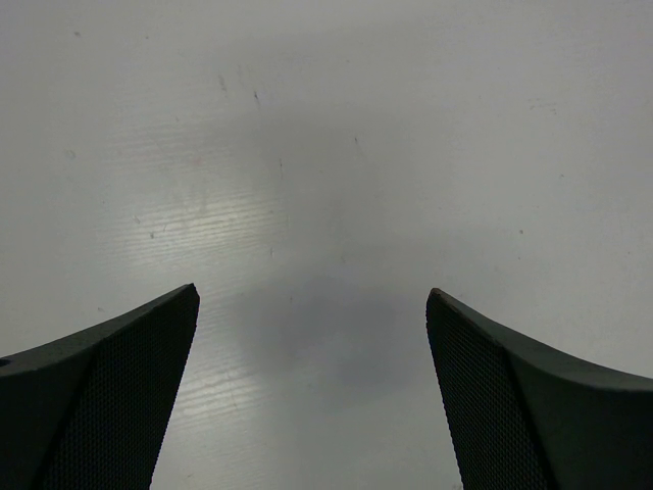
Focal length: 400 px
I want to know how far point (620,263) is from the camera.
That's 359 millimeters.
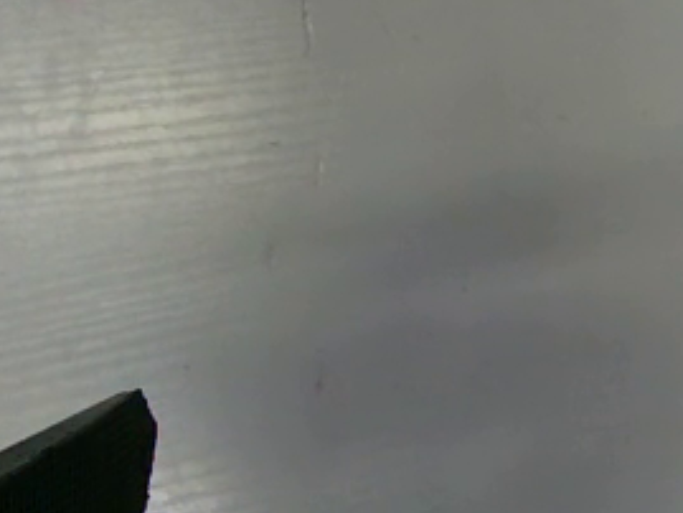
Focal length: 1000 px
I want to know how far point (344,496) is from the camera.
That's 295 millimeters.
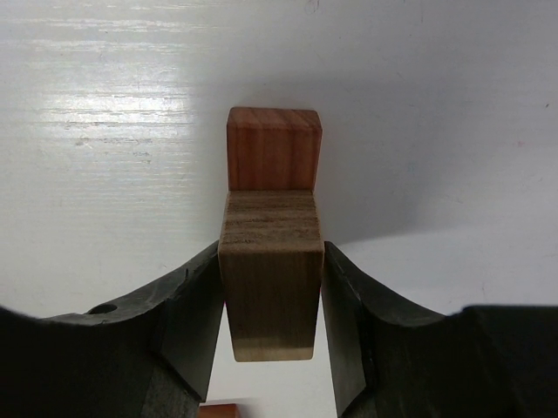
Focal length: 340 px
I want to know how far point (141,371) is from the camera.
That's 64 millimeters.
